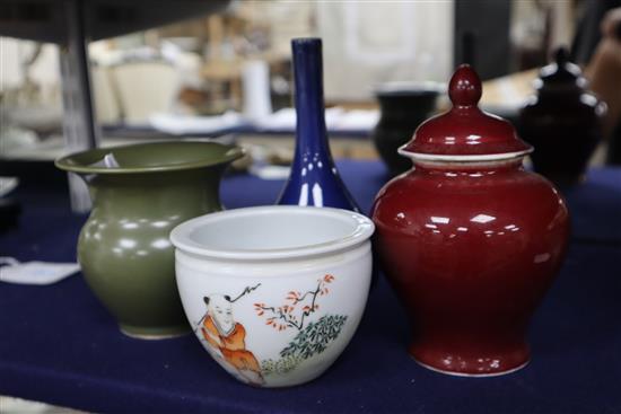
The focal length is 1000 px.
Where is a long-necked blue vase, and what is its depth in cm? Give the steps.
Pixel: (312, 138)
Opposite edges: (305, 38), (318, 205)
Size in the image = sqrt((318 - 305)^2 + (205 - 38)^2) = 168 px
True size: about 16.5 cm
Distance = focal length * true size / size in the image = 1000 * 16.5 / 168 = 98.2 cm
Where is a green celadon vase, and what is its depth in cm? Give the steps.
Pixel: (143, 225)
Opposite edges: (123, 331), (162, 143)
Size in the image = sqrt((162 - 123)^2 + (331 - 143)^2) = 192 px
True size: about 17.9 cm
Distance = focal length * true size / size in the image = 1000 * 17.9 / 192 = 93.2 cm
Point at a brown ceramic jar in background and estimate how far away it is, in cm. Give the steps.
Pixel: (562, 122)
Opposite edges: (561, 47), (562, 185)
Size in the image = sqrt((562 - 561)^2 + (185 - 47)^2) = 138 px
True size: about 20.1 cm
Distance = focal length * true size / size in the image = 1000 * 20.1 / 138 = 145.7 cm
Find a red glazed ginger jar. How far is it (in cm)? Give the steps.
Pixel: (470, 237)
Opposite edges: (463, 65), (474, 375)
Size in the image = sqrt((474 - 463)^2 + (375 - 65)^2) = 310 px
True size: about 25.8 cm
Distance = focal length * true size / size in the image = 1000 * 25.8 / 310 = 83.2 cm
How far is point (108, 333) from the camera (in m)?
0.971
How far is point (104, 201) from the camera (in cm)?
94.7
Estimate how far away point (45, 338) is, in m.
0.959
